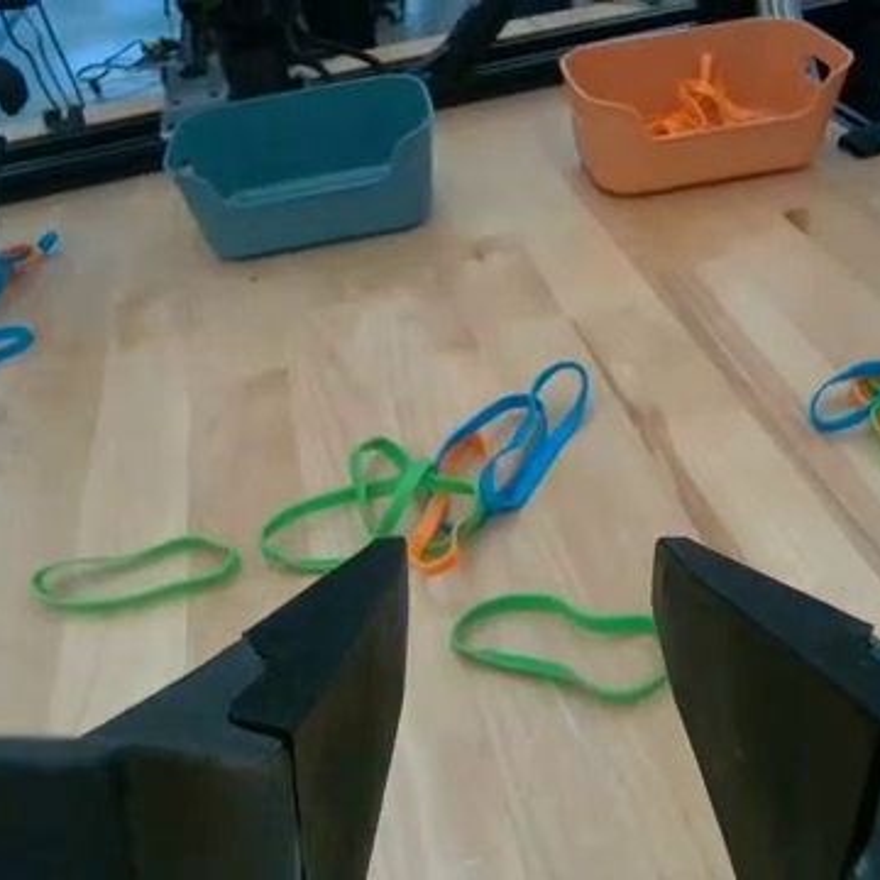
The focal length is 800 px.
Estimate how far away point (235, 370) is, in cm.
39.3
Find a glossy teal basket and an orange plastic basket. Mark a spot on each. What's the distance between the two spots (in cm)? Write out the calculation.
Glossy teal basket: pixel (301, 162), depth ≈ 51.7 cm
Orange plastic basket: pixel (781, 64), depth ≈ 49.3 cm
Offset in the image plane ≈ 30.9 cm
Depth offset = 51.7 − 49.3 = 2.4 cm
Total distance = √(offset in the image plane² + depth offset²) = √(30.9² + 2.4²) = 31.0 cm
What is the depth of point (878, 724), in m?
0.060
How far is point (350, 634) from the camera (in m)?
0.075
